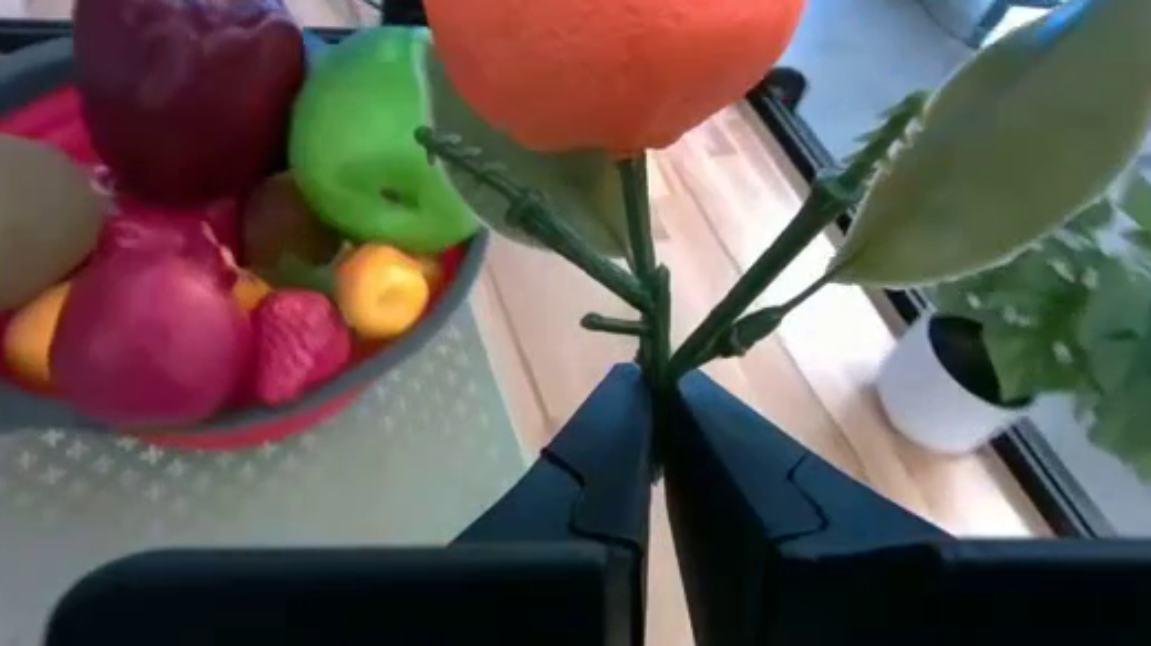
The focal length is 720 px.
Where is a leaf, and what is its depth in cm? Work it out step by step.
Location: (1025, 107)
Opposite edges: (973, 58), (1083, 208)
Size in pixels = √((1083 - 973)² + (208 - 58)²) = 186 px
Physical size ≈ 2.3 cm
Distance from the camera = focal length × physical size / size in pixels = 720 × 2.3 / 186 = 8.9 cm
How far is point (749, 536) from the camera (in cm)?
6.7
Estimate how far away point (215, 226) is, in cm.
25.9
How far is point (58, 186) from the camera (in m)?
0.214
